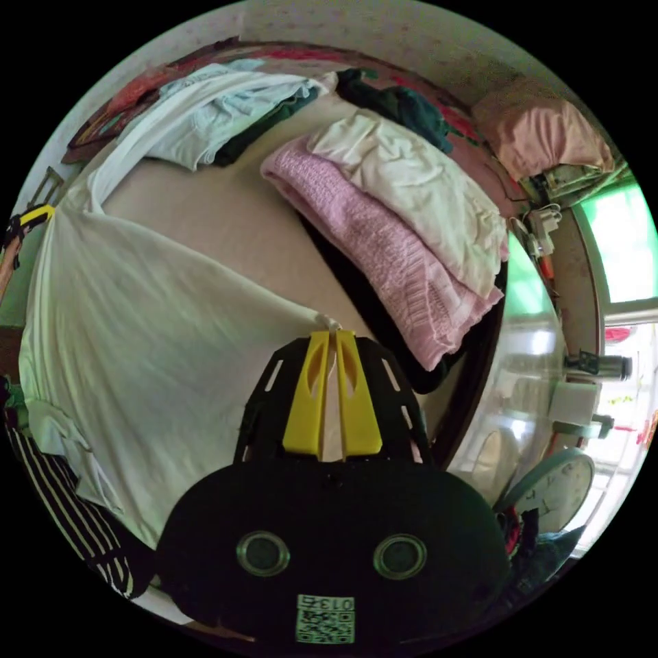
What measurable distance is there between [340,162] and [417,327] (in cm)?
20.2

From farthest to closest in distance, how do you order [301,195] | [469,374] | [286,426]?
[469,374] → [301,195] → [286,426]

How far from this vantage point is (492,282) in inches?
8.60

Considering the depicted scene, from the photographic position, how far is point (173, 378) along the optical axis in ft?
0.59

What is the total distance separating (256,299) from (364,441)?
194mm

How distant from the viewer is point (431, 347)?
0.21m

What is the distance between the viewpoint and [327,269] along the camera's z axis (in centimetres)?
23.0

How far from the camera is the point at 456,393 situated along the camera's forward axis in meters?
0.27

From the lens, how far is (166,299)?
183mm

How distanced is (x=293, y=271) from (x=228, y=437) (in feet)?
0.70

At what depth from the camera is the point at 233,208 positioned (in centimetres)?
20.4

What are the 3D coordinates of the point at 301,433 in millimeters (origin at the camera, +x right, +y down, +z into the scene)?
(-10, 35, 63)

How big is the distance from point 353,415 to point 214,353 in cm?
18.8

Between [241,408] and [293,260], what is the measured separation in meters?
0.18

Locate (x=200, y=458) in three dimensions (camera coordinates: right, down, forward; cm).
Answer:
(-16.5, 15.7, 18.3)

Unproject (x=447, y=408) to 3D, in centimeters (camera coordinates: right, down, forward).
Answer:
(19.1, 11.8, 26.7)

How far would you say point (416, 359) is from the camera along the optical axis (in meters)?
0.24

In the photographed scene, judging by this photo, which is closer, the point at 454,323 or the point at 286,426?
the point at 286,426

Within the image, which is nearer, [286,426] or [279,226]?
[286,426]

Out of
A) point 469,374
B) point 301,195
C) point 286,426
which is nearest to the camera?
point 286,426

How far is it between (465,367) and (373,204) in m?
0.28

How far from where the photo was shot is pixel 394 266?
0.20 meters

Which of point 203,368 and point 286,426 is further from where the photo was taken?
point 203,368
